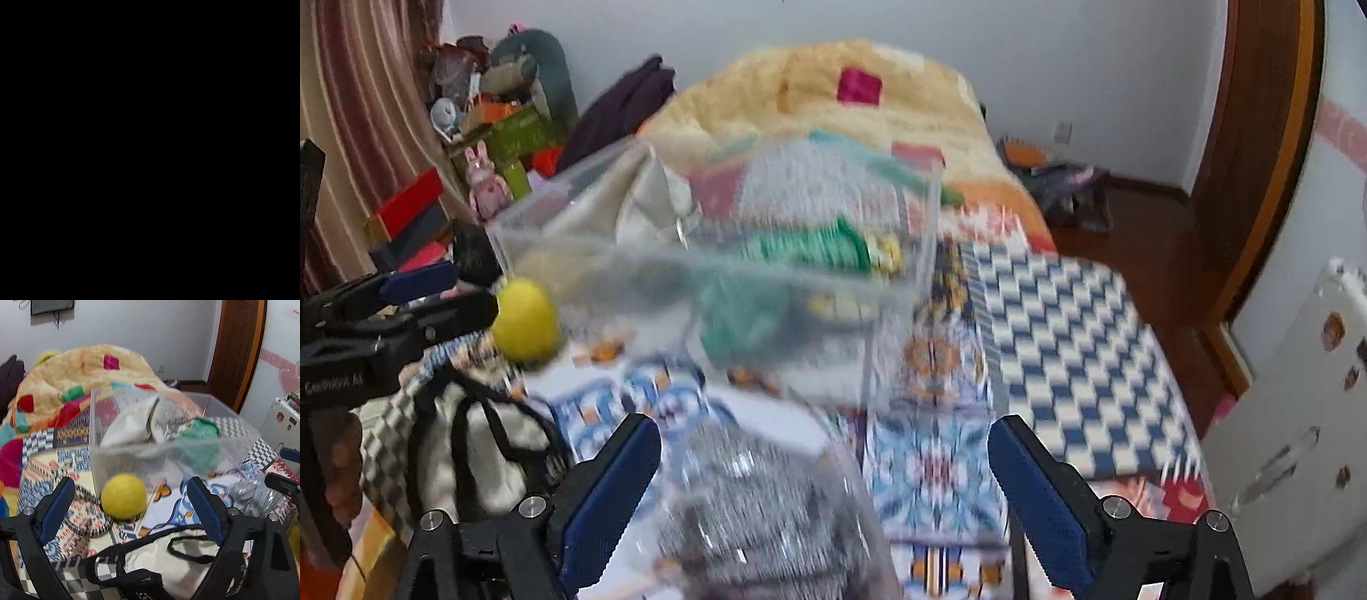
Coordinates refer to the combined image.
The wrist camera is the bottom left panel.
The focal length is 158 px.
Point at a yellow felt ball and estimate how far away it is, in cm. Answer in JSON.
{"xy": [124, 496], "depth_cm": 14.0}
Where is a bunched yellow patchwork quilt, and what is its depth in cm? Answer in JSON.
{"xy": [85, 378], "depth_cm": 64.4}
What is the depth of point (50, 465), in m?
0.210
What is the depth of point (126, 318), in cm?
127.6
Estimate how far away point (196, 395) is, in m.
0.314
